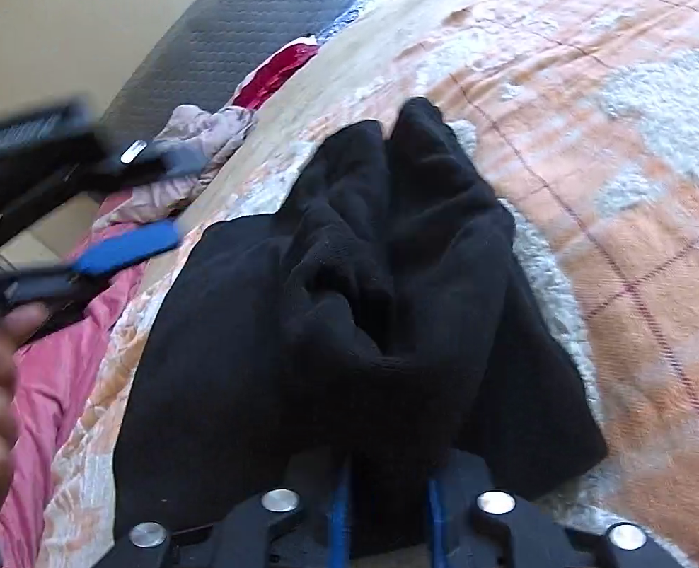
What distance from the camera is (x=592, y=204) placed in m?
0.151

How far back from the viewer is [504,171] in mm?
213

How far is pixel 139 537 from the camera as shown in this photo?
0.065 meters

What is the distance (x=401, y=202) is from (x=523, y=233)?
5.4cm

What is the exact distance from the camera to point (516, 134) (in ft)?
0.743

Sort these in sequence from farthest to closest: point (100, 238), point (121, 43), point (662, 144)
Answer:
point (121, 43), point (100, 238), point (662, 144)

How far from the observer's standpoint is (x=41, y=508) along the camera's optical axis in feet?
1.777

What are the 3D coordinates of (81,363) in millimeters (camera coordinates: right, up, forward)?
(-542, -150, 744)

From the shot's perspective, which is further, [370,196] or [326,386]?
[370,196]

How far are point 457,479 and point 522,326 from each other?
2.12 inches

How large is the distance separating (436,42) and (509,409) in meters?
0.514

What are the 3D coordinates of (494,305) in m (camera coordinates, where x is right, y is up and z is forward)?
(0.038, -0.005, 0.110)

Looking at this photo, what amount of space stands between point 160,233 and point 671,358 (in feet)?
0.778

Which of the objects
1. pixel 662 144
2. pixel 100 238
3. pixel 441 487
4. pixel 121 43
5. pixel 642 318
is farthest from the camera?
pixel 121 43

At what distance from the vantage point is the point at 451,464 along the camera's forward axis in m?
0.093

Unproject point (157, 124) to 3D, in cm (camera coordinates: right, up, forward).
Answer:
(-99.7, 82.5, 197.9)

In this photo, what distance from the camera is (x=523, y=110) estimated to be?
0.773 ft

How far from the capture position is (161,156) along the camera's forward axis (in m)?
0.171

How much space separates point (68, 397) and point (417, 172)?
0.810 m

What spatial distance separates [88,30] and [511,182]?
103.18 inches

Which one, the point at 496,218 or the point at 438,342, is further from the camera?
the point at 496,218

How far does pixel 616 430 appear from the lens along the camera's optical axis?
99 mm

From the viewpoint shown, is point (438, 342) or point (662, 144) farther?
point (662, 144)
